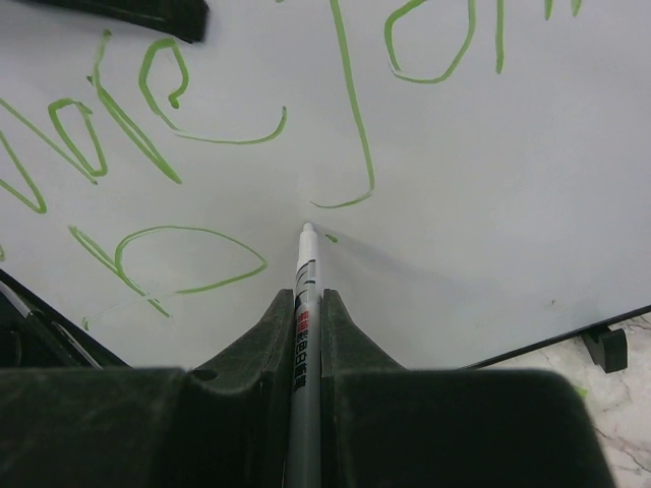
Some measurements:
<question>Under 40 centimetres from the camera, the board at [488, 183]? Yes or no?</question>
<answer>yes</answer>
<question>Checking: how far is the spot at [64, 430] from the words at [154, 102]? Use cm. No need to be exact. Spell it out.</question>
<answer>fourteen centimetres</answer>
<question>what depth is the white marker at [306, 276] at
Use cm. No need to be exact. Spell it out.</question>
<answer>fifteen centimetres</answer>
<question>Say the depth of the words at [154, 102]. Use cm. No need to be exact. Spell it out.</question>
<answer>fifteen centimetres</answer>
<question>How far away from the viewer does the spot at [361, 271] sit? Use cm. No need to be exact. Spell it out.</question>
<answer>twenty-one centimetres</answer>
